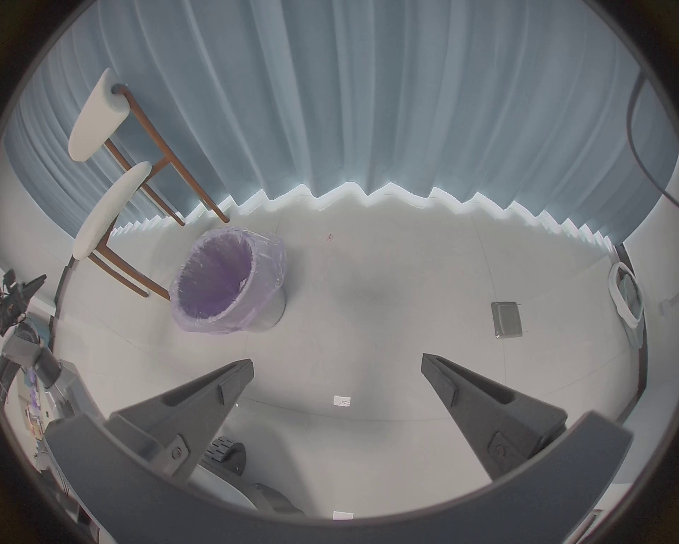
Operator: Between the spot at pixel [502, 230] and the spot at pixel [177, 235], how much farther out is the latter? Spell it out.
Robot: seven inches
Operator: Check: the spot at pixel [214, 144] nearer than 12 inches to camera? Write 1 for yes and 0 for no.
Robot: 0
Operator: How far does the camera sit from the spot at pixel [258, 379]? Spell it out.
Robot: eighteen inches
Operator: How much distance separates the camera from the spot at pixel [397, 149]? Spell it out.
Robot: twenty-three inches
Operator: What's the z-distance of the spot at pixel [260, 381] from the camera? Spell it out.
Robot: eighteen inches
